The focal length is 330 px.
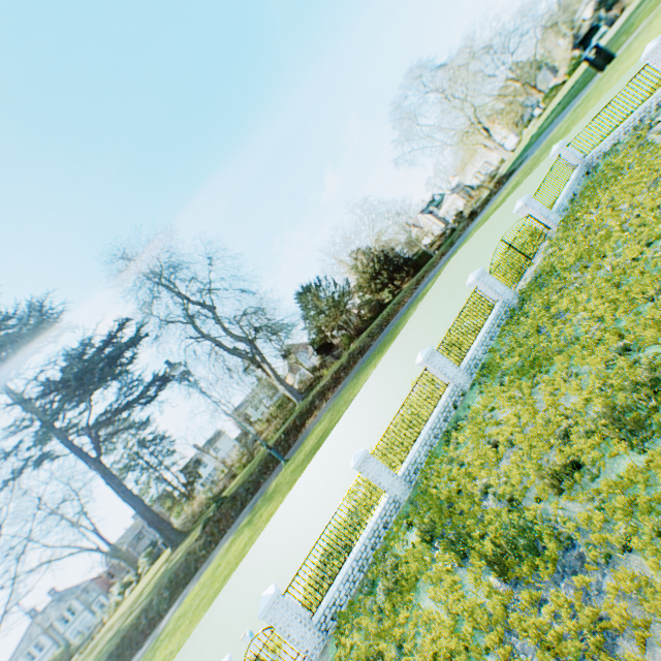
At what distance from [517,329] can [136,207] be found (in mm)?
62294

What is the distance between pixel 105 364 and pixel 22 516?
25036 millimetres

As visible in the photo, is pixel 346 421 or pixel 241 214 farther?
pixel 241 214

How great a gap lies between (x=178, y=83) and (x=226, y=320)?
128 feet

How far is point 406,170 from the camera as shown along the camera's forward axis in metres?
58.8

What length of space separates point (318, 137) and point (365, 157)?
8741 mm

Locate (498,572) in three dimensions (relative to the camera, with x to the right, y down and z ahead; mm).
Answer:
(3287, 4743, 6473)

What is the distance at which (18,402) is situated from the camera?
2051 inches

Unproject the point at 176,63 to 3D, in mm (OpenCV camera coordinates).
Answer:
(-22863, -39532, 48938)

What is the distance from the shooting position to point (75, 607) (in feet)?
165

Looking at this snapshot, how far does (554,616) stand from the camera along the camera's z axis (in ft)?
17.5

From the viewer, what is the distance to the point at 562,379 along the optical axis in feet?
29.0

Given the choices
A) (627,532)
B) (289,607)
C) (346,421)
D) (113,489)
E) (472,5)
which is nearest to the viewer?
(627,532)

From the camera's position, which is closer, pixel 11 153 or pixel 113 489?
pixel 11 153

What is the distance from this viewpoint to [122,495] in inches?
2259

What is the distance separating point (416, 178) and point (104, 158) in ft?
168

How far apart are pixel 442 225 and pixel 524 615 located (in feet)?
207

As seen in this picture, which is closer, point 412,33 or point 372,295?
point 412,33

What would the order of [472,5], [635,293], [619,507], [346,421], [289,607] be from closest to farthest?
[619,507], [635,293], [289,607], [346,421], [472,5]

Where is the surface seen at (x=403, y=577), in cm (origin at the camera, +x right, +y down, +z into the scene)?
(204, 693, 926)

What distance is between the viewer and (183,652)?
3547 centimetres

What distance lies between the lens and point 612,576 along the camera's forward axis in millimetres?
4828

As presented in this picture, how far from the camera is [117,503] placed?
56.8m
